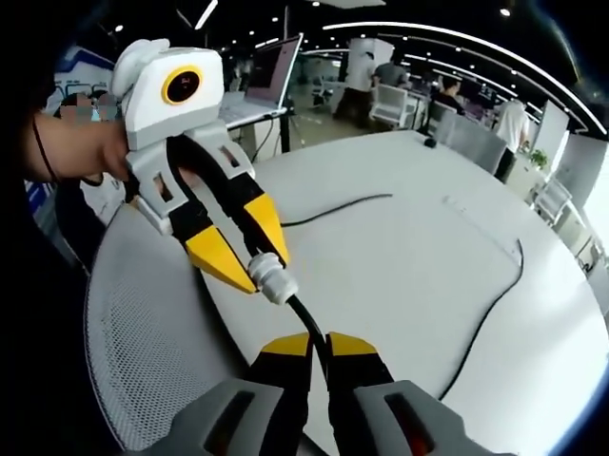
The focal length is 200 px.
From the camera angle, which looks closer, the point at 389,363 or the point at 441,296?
the point at 389,363

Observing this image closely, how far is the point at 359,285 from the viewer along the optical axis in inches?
11.62

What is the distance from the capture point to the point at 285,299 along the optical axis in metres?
0.11

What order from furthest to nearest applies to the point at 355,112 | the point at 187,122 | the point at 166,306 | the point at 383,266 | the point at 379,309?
1. the point at 355,112
2. the point at 383,266
3. the point at 379,309
4. the point at 166,306
5. the point at 187,122

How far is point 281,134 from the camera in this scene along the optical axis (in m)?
0.69

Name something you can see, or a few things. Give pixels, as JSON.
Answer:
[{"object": "black cable", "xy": [306, 321]}]

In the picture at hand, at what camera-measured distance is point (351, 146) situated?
26.15 inches

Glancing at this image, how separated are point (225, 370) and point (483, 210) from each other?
742 millimetres

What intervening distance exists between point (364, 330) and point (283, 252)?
18.9 cm

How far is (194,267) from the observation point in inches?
12.59

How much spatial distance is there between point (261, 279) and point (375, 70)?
10.841 feet

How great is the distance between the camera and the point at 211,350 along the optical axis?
8.55 inches

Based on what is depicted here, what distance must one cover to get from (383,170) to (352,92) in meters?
3.26

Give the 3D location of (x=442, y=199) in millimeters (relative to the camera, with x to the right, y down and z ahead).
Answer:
(359, -104, 471)

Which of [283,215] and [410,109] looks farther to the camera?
[410,109]

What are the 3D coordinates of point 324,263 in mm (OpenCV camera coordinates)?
(20, 44, 322)

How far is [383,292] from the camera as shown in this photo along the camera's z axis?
0.941 feet

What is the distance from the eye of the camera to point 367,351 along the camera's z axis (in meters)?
0.08
